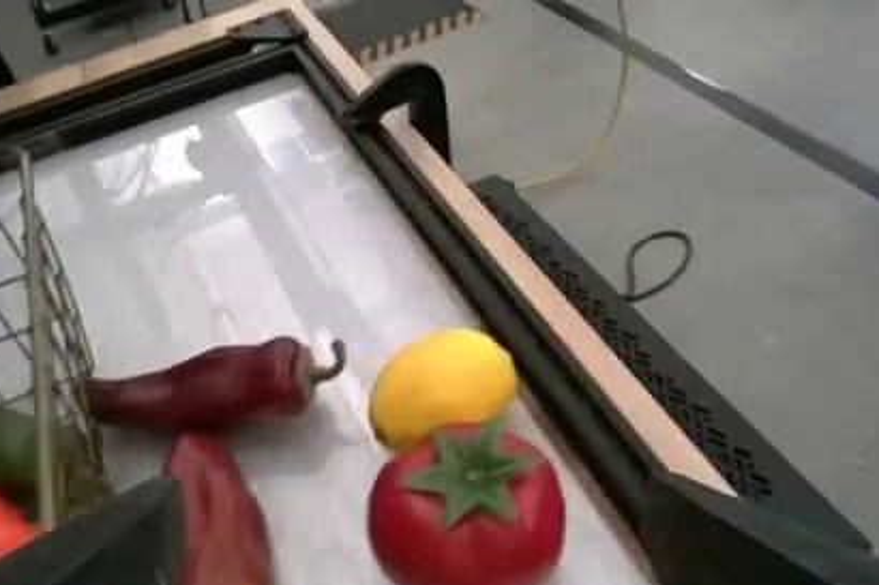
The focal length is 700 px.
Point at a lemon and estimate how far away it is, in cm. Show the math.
Pixel: (444, 384)
Endpoints: (370, 410), (511, 358)
Size in the image = √((511 − 370)² + (410 − 358)²) = 150 px
Physical size ≈ 6.3 cm
Distance from the camera = focal length × physical size ÷ size in the image = 700 × 6.3 ÷ 150 = 29.4 cm
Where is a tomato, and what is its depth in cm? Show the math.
Pixel: (464, 504)
Endpoints: (369, 516), (564, 516)
Size in the image = 564 − 369 = 195 px
Physical size ≈ 6.6 cm
Distance from the camera = focal length × physical size ÷ size in the image = 700 × 6.6 ÷ 195 = 23.7 cm
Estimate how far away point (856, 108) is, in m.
1.771
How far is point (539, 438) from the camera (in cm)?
31.1
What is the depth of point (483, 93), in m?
2.153
